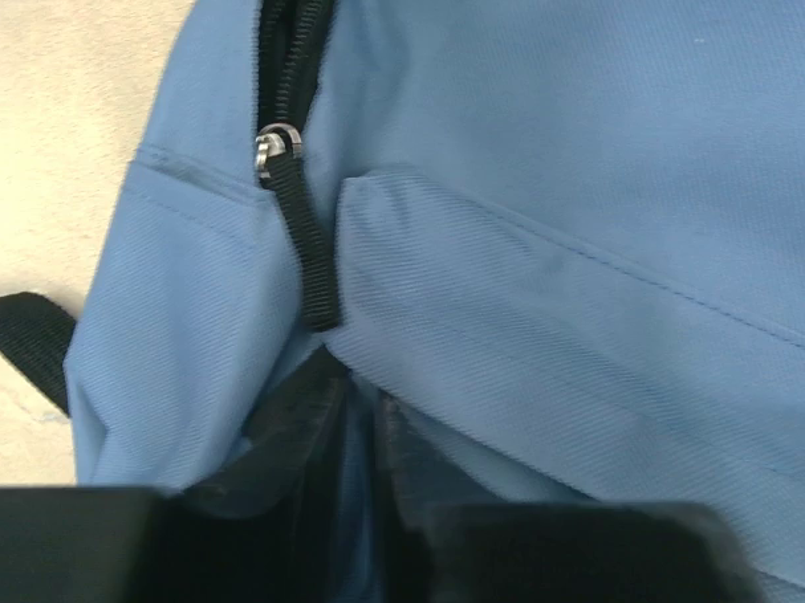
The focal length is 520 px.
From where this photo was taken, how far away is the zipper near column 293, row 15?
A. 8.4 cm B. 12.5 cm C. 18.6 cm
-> B
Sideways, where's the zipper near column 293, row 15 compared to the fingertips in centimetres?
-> Left 1.5 cm
